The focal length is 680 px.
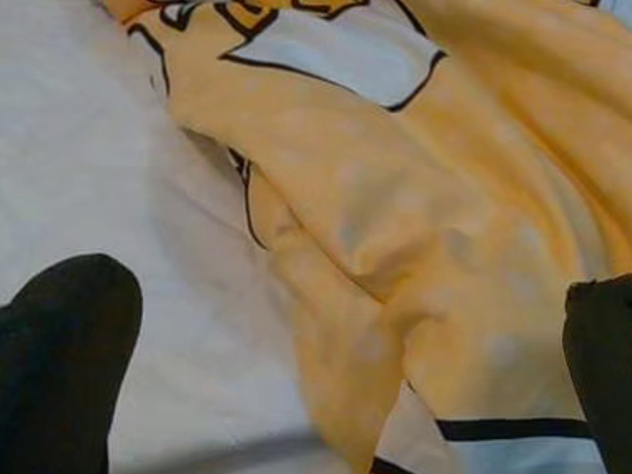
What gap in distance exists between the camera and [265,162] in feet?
0.991

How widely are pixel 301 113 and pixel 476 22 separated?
9.9 cm

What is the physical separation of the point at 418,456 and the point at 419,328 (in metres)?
0.043

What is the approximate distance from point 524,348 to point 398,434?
0.174 feet

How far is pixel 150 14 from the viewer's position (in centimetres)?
48.1

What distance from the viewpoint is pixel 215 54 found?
0.392 meters

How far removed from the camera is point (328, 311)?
27.8 centimetres

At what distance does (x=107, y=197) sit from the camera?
15.84 inches

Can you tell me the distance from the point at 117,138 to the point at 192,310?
0.165 metres

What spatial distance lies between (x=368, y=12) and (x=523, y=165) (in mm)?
155

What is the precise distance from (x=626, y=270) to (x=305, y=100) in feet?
0.522

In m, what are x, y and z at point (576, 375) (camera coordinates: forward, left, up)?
(0.101, -0.038, -0.020)

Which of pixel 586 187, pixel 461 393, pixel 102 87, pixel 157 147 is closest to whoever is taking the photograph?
pixel 461 393

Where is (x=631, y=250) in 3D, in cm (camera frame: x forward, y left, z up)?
(26.0, -11.9, -0.5)

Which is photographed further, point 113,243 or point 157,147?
point 157,147

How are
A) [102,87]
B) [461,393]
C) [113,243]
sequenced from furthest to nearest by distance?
[102,87]
[113,243]
[461,393]

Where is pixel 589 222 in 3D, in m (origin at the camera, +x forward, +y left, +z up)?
(0.270, -0.107, 0.005)

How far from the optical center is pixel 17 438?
6.3 centimetres

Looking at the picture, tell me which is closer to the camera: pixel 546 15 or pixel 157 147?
pixel 546 15

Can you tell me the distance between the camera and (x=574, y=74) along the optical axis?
0.294m

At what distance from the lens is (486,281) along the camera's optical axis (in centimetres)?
24.4

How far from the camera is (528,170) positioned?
11.00 inches
